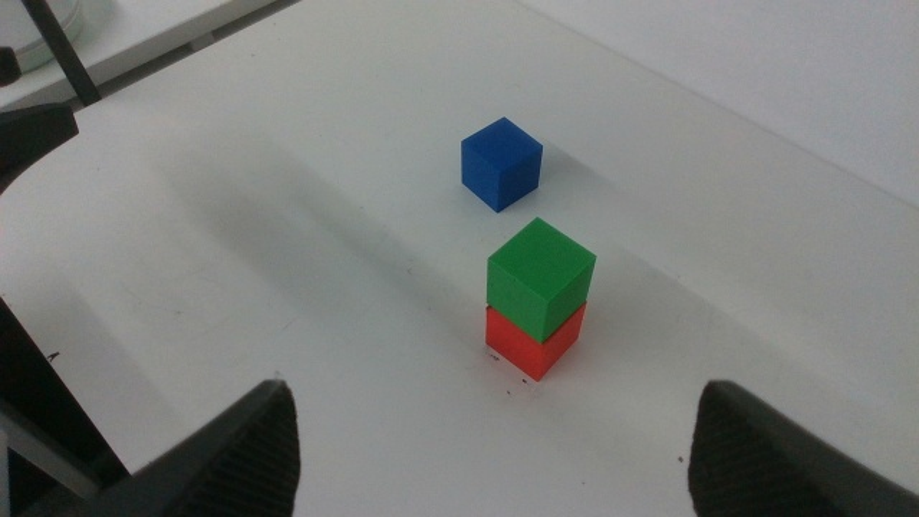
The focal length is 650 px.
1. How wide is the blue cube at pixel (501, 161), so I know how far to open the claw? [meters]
roughly 0.073 m
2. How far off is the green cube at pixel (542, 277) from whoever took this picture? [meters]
roughly 0.399 m
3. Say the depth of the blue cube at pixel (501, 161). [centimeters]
roughly 54.5 cm
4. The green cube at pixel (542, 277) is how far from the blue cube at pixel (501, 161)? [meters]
roughly 0.174 m
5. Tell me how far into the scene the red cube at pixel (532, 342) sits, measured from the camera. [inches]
roughly 17.3 in
